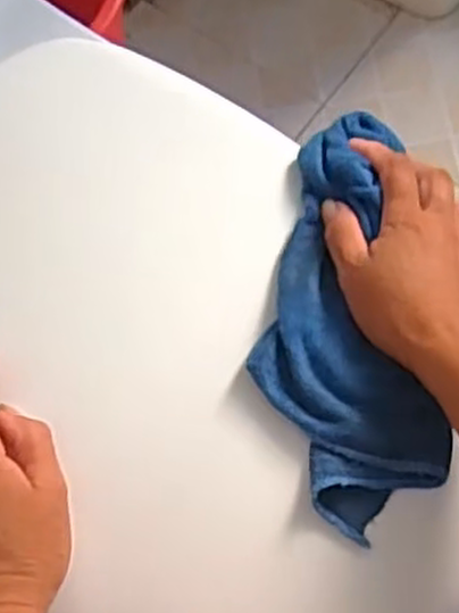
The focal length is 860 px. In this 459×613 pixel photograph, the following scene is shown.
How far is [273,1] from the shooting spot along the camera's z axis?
1.13 meters

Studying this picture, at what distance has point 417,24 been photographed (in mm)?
1107

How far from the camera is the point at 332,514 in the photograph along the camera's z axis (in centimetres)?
42.9

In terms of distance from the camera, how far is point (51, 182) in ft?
1.79

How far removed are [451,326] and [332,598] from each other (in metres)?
0.15

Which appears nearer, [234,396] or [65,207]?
[234,396]

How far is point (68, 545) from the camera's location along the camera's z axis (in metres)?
0.43

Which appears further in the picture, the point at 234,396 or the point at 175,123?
the point at 175,123

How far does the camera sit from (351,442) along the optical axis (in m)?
0.43

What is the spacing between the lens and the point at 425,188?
487 millimetres

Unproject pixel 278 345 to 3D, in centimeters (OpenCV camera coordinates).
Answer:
(2.7, 2.1, 45.1)

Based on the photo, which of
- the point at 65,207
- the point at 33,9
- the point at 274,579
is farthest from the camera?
the point at 33,9

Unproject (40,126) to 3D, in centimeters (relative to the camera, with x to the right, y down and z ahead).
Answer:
(-11.4, -10.8, 55.4)

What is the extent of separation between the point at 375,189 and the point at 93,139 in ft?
0.60

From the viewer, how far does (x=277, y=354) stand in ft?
1.47

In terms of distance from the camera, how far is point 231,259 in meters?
0.51

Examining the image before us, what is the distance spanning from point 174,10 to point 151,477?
0.84 meters

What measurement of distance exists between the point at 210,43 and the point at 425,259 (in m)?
0.75

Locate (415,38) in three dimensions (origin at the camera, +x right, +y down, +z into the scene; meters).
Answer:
(0.237, -0.334, 1.101)

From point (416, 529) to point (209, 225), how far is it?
21.8 cm

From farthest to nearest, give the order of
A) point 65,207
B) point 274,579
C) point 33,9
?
1. point 33,9
2. point 65,207
3. point 274,579

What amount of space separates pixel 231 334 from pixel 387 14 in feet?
2.50
